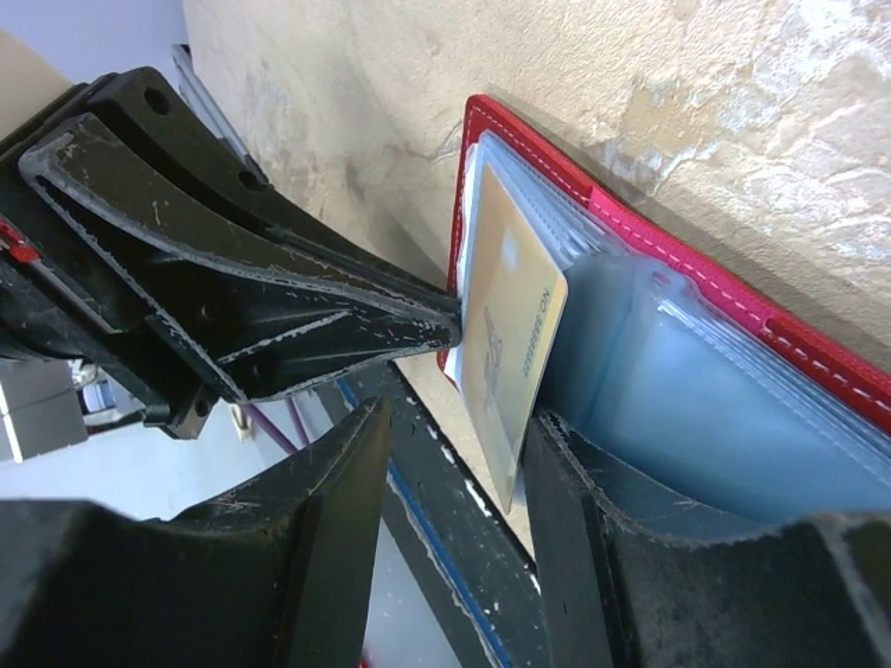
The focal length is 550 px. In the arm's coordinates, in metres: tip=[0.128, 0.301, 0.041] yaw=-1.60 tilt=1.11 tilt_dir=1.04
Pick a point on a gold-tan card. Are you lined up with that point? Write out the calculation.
Gold-tan card: pixel (515, 298)
Going straight down, the gripper lands at: (486, 397)
Error right in the image ≈ 0.016 m
Error up in the image ≈ 0.035 m
Image right, in the arm's axes = (cos(yaw), sin(yaw)) = (cos(-1.60), sin(-1.60)) = (-0.029, -1.000)
Image up, in the arm's axes = (-sin(yaw), cos(yaw)) = (1.000, -0.029)
Move = error right × image right + error up × image up = 0.016 × (-0.029, -1.000) + 0.035 × (1.000, -0.029) = (0.035, -0.017) m
Goal = tip + move = (0.128, 0.301) + (0.035, -0.017) = (0.163, 0.284) m
Length of the move = √(0.035² + (-0.017)²) = 0.039 m
Lined up (within 0.02 m)? 0.039 ≥ 0.02, so no
